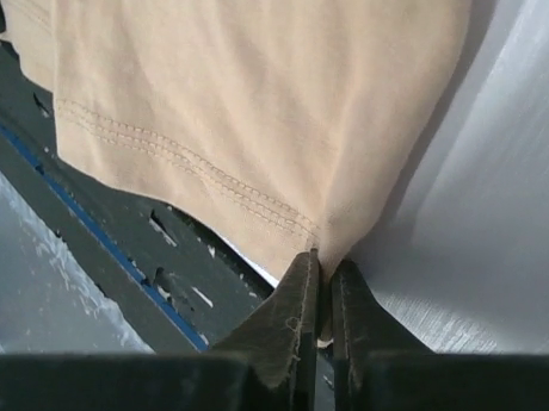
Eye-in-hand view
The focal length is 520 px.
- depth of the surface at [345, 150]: 12.0cm
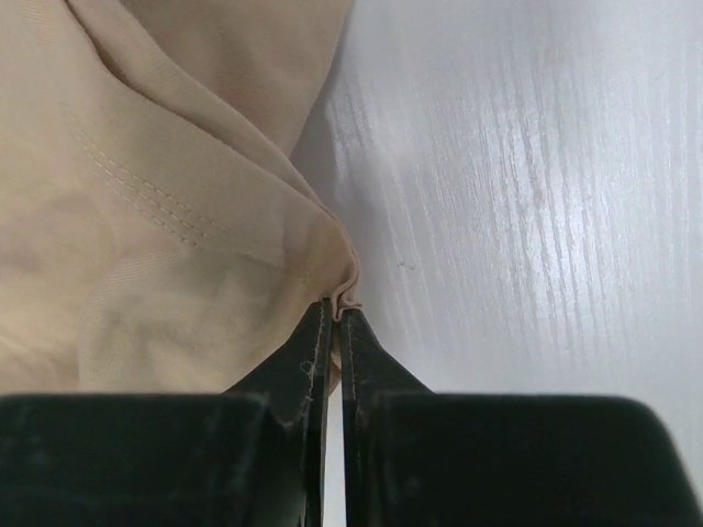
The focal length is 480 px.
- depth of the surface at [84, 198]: 16.5cm
